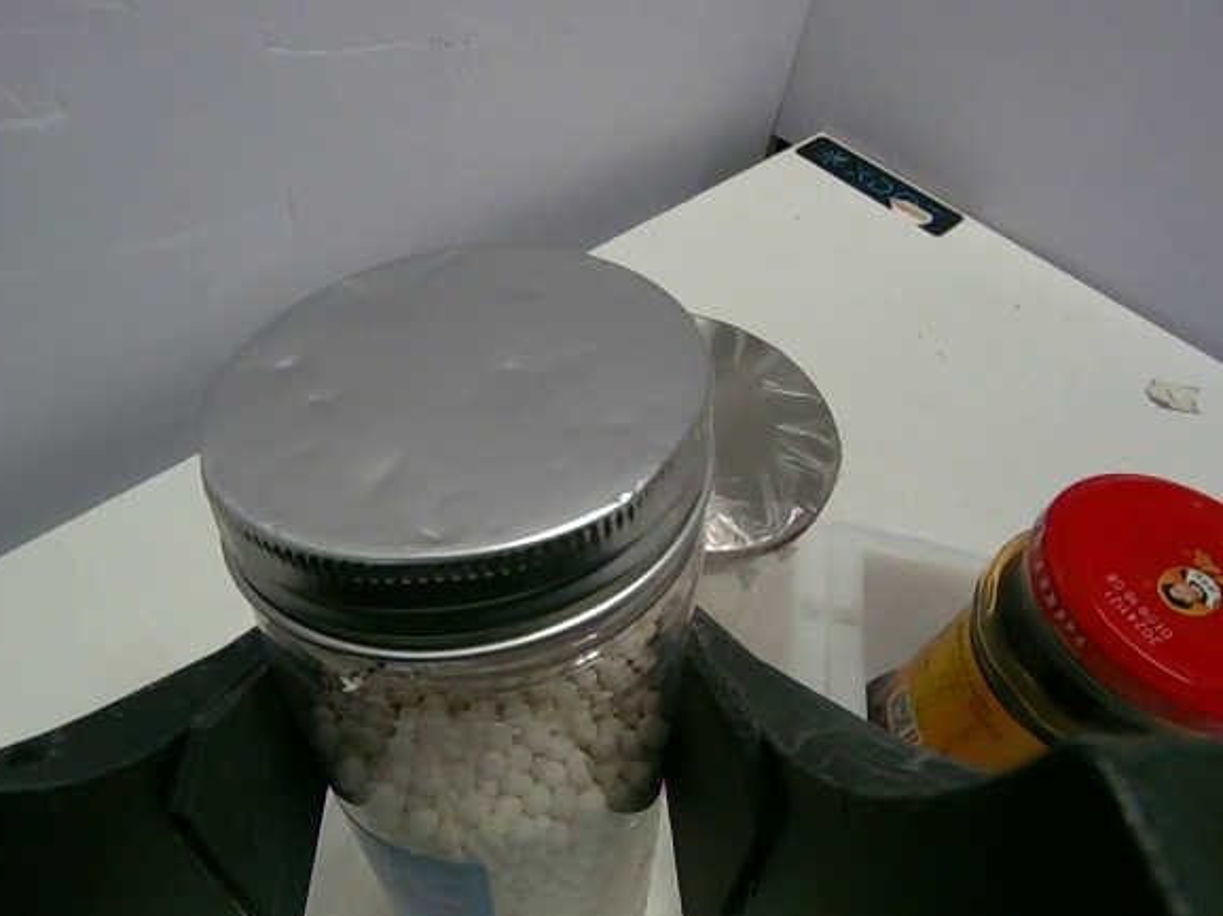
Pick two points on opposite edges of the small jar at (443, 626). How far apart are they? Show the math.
Actual span: about 5.2 cm
Edge pixels: (257, 613), (681, 643)
Span in pixels = sqrt((681 - 257)^2 + (643 - 613)^2) = 425 px
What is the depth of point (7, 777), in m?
0.065
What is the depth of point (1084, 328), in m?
0.458
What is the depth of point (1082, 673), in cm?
18.0
